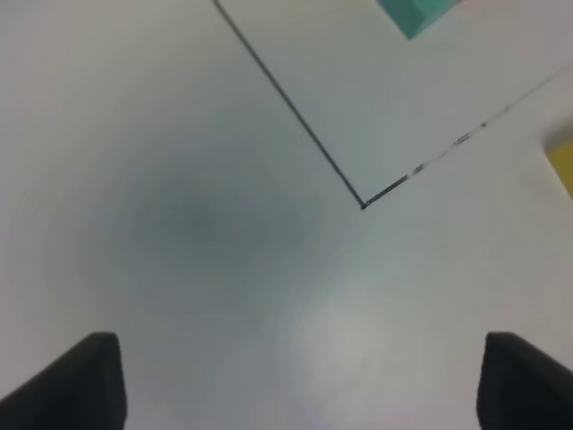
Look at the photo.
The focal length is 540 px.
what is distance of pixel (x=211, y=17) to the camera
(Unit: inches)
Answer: ~13.6in
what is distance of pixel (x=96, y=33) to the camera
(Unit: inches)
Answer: ~13.5in
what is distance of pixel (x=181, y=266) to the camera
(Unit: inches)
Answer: ~13.5in
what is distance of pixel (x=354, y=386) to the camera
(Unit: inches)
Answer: ~13.6in
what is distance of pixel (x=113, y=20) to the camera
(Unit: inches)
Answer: ~13.5in
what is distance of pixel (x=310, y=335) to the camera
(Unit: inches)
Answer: ~13.6in
